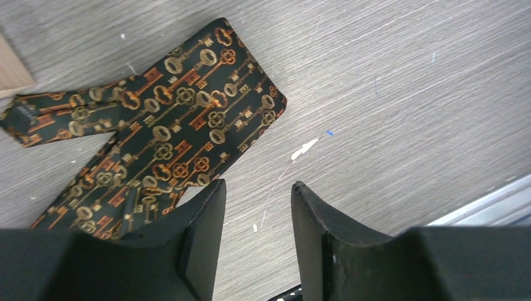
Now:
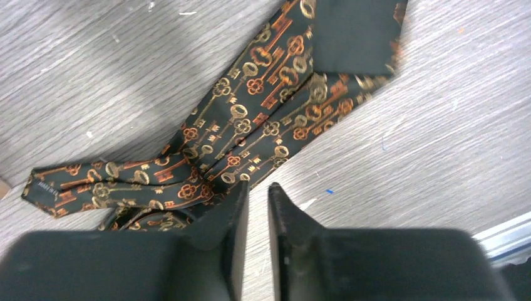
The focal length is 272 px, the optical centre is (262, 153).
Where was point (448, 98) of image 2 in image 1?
[428, 50]
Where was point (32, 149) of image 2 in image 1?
[67, 44]
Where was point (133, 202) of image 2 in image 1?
moved
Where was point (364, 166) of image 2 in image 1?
[360, 109]
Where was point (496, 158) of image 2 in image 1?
[471, 119]
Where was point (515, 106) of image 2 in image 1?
[480, 67]
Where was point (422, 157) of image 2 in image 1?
[409, 107]
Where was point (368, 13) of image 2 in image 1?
out of view
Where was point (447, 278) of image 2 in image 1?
on the gripper
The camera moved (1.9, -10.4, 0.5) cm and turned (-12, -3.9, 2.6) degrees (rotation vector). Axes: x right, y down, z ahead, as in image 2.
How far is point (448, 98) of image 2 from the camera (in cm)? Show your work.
Same point in image 1: (428, 50)
Lens distortion: small
Corrected for the turn = (428, 50) rotated by (12, 3.9, -2.6) degrees = (470, -39)
Parallax in y = -39 - 98 = -137 px
Pixels from centre = -39 - 153 = -192 px
Depth = (focal length * move down - pixels from centre * move ahead) / parallax = (272 * (-10.4) - (-192) * 0.5) / (-137) = (-2828.8 - (-96)) / (-137) = -2732.8 / (-137) = 19.9 cm
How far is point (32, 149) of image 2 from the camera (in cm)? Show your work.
Same point in image 1: (67, 44)
Lens distortion: small
Corrected for the turn = (67, 44) rotated by (12, 3.9, -2.6) degrees = (68, -12)
Parallax in y = -12 - 149 = -161 px
Pixels from centre = -12 - 153 = -165 px
Depth = (focal length * move down - pixels from centre * move ahead) / parallax = (272 * (-10.4) - (-165) * 0.5) / (-161) = (-2828.8 - (-82.5)) / (-161) = -2746.3 / (-161) = 17.1 cm
